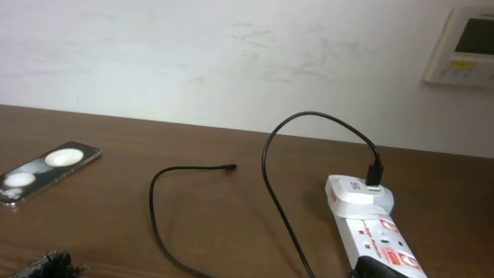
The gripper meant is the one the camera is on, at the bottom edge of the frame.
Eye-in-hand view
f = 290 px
(1) Am I to the right of the phone at [11, 188], meaning I should slide left? (yes/no)
Solution: yes
(2) If we only count the gripper's forward direction, how far is the phone at [11, 188] from the fingertips, in millimetres?
Solution: 266 mm
